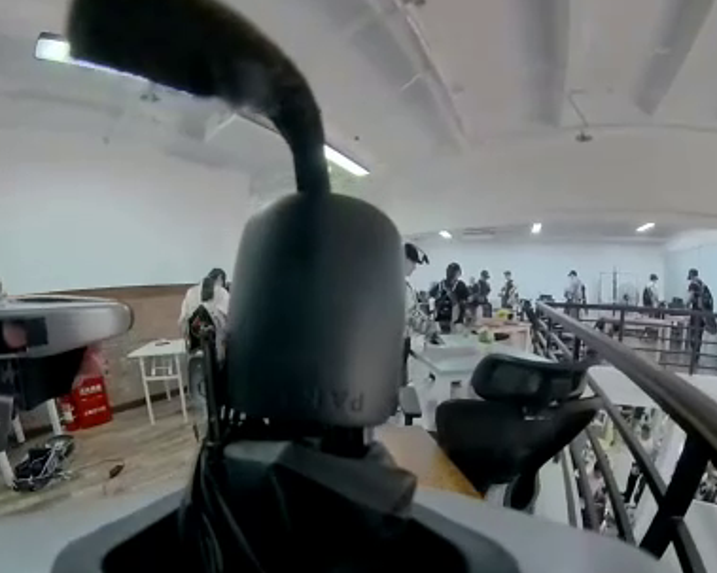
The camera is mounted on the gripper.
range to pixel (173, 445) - 1.654m
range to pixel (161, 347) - 2.209m
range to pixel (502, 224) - 3.837m
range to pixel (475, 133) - 3.648m
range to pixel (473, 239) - 4.949m
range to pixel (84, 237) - 1.881m
